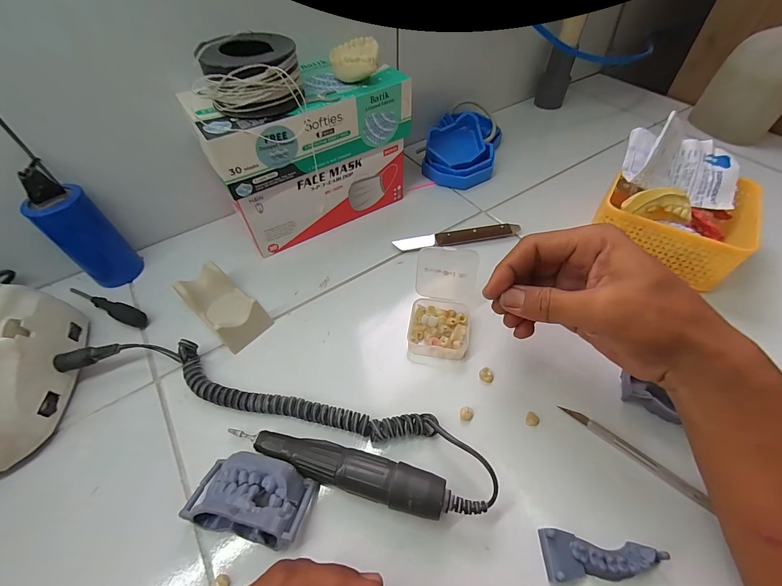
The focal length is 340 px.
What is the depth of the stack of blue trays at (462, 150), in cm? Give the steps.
Edge pixels: (425, 144), (499, 144)
Physical size ≈ 10.5 cm
Size in the image = 499 - 425 = 74 px
Distance from the camera = focal length · physical size / size in the image = 340 · 10.5 / 74 = 48.2 cm
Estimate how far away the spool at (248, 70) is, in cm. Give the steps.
Edge pixels: (200, 89), (302, 89)
Physical size ≈ 9.1 cm
Size in the image = 302 - 200 = 102 px
Distance from the camera = focal length · physical size / size in the image = 340 · 9.1 / 102 = 30.3 cm
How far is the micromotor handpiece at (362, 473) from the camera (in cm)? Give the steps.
Edge pixels: (229, 431), (496, 497)
Physical size ≈ 19.9 cm
Size in the image = √((496 - 229)² + (497 - 431)²) = 275 px
Distance from the camera = focal length · physical size / size in the image = 340 · 19.9 / 275 = 24.6 cm
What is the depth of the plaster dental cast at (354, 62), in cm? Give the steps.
Edge pixels: (329, 59), (379, 59)
Physical size ≈ 5.0 cm
Size in the image = 379 - 329 = 50 px
Distance from the camera = focal length · physical size / size in the image = 340 · 5.0 / 50 = 34.0 cm
